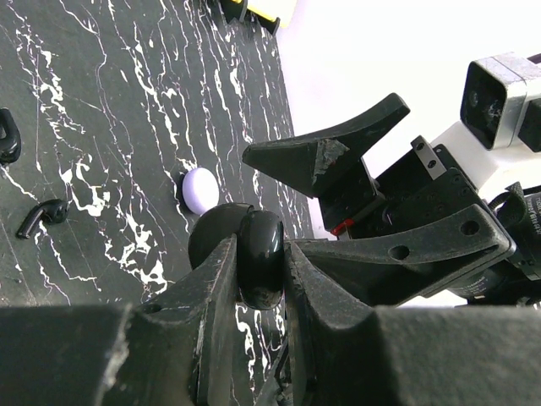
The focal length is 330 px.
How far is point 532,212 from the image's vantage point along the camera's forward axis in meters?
0.212

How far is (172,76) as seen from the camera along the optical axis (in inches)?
13.55

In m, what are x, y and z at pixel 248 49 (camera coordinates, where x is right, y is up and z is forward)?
(-0.025, 0.253, 0.537)

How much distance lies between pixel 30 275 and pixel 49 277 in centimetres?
1.2

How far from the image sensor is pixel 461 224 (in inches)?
6.04

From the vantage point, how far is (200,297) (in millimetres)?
82

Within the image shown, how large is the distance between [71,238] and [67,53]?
0.132 metres

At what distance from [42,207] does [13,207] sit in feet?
0.048

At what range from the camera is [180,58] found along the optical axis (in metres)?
0.360

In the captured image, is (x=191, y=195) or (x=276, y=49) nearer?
(x=191, y=195)

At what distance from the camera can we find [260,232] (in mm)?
136

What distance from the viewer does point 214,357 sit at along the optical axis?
78mm

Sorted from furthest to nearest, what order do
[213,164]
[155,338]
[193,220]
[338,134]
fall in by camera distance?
1. [213,164]
2. [193,220]
3. [338,134]
4. [155,338]

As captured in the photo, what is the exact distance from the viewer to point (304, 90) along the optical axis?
72.0cm

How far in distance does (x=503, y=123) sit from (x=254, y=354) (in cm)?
38.9

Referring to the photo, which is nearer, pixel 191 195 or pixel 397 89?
pixel 191 195

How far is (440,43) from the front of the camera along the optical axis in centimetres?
61.1

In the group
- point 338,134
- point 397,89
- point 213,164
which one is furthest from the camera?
point 397,89

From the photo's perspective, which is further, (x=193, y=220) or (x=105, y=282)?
(x=193, y=220)

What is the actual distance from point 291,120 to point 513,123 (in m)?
0.549

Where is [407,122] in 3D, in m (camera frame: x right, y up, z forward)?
(0.290, 0.168, 0.667)

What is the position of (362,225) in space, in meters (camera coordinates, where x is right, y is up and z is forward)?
(0.073, -0.015, 0.247)

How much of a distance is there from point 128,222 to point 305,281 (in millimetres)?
212
